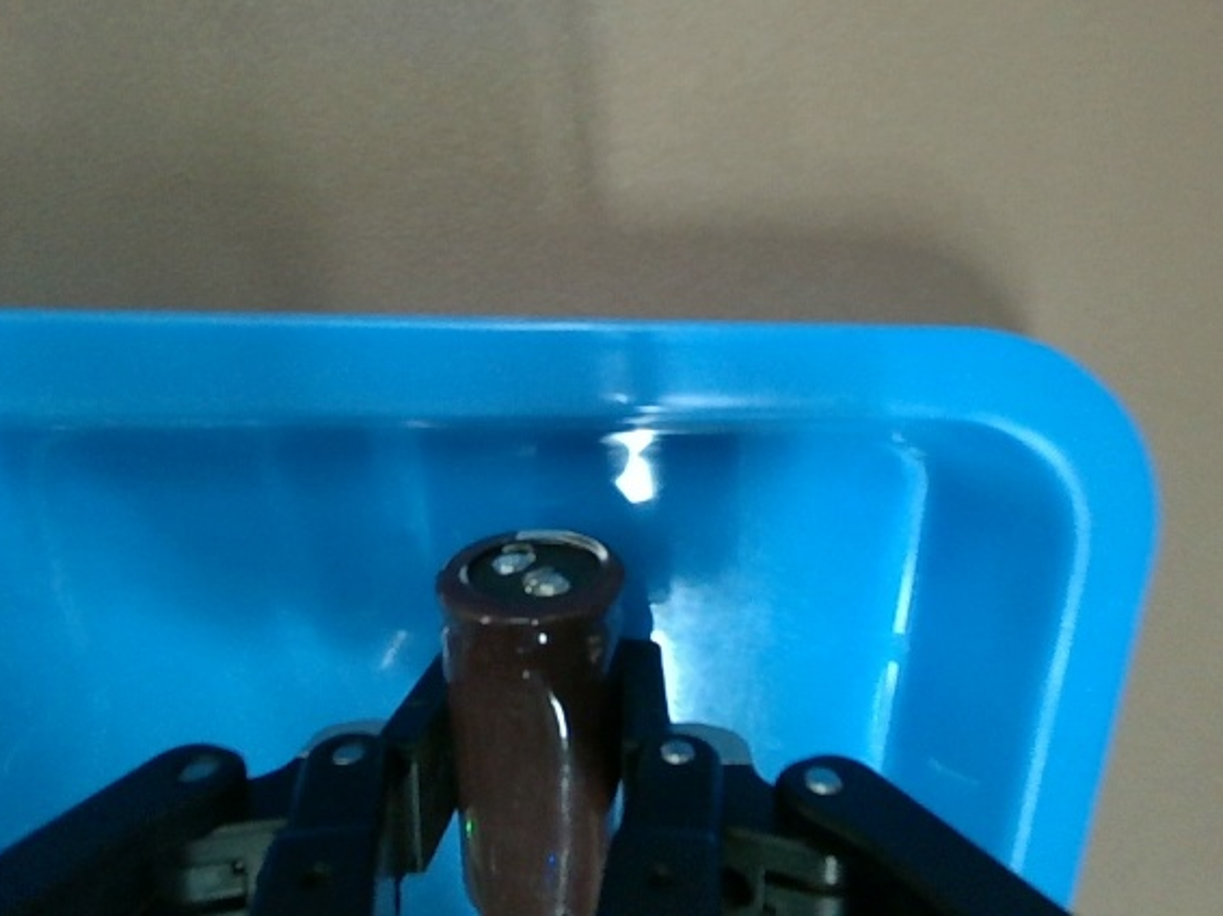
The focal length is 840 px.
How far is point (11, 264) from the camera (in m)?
0.13
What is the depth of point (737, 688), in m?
0.16
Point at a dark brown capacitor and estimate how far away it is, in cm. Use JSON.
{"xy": [530, 597], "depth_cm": 12.6}
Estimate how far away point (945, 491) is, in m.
0.15
